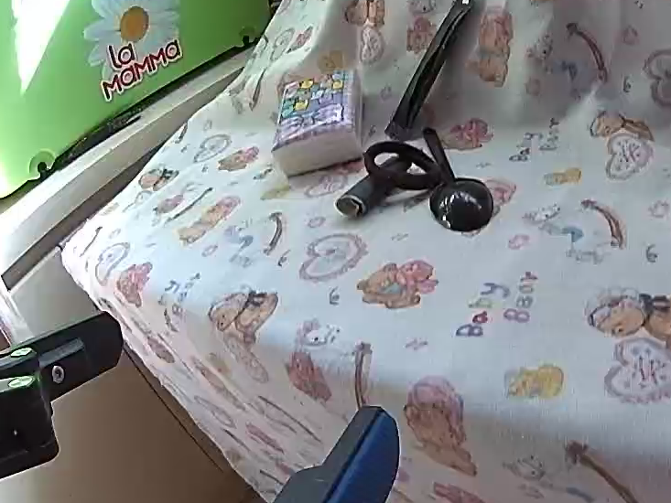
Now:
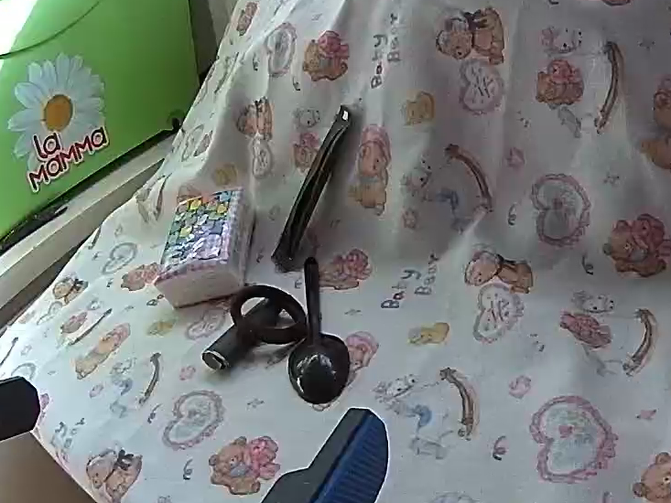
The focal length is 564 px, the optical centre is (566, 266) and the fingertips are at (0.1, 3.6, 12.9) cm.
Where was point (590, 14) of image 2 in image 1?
out of view
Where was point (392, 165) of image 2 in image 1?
[514, 41]
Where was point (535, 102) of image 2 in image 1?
out of view
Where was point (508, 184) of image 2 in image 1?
[623, 58]
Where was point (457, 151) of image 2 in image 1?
[576, 28]
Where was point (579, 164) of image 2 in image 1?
out of view
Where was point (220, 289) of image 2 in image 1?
[338, 156]
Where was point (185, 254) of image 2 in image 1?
[305, 123]
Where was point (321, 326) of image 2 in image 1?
[455, 175]
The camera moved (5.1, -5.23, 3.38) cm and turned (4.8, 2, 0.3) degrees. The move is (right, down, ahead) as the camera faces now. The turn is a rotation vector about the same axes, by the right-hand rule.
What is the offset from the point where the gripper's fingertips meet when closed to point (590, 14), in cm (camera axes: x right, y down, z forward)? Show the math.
Same point in image 1: out of view, so can't triangulate
Depth ~ 24.7 cm
Right of the camera ~ 1.1 cm
Down from the camera ~ -11.9 cm
Offset = (right, down, depth) - fingertips = (1.1, -11.9, 24.7) - (0.1, 3.6, 12.9) = (1.0, -15.5, 11.8) cm
Would the fingertips close on that exact spot? no
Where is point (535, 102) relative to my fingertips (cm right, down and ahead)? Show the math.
Same point in image 1: out of view, so can't triangulate
Depth ~ 26.9 cm
Right of the camera ~ -1.5 cm
Down from the camera ~ -8.0 cm
Offset = (right, down, depth) - fingertips = (-1.5, -8.0, 26.9) - (0.1, 3.6, 12.9) = (-1.6, -11.6, 14.0) cm
Would the fingertips close on that exact spot? no
